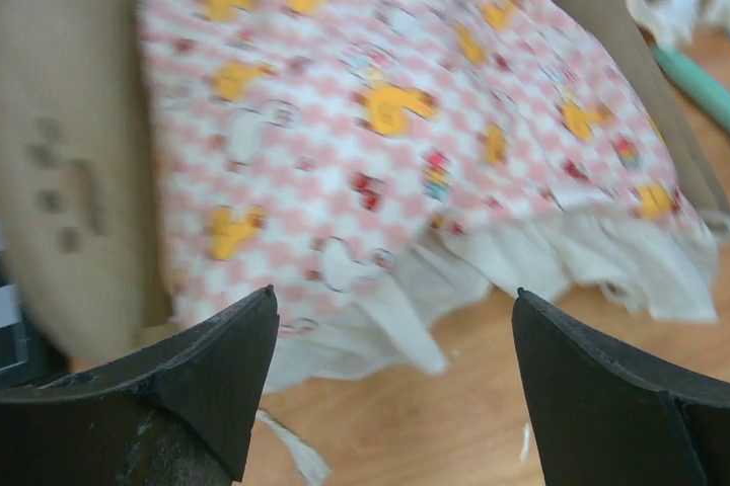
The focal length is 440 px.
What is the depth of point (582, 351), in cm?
9.4
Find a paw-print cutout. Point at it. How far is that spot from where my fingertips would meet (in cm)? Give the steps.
Where the fingertips would meet: pixel (395, 298), depth ~ 14.9 cm
Paw-print cutout: pixel (73, 194), depth ~ 25.7 cm
Ahead = object depth - fingertip depth = 25.7 - 14.9 = 10.8 cm
Right of the fingertips ~ -19.2 cm
Down from the fingertips ~ -4.8 cm
Straight-line distance = sqrt(ahead**2 + right**2 + down**2) = sqrt(10.8**2 + (-19.2)**2 + (-4.8)**2) = 22.5 cm
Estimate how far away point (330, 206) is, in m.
0.28
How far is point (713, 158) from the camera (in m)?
0.58
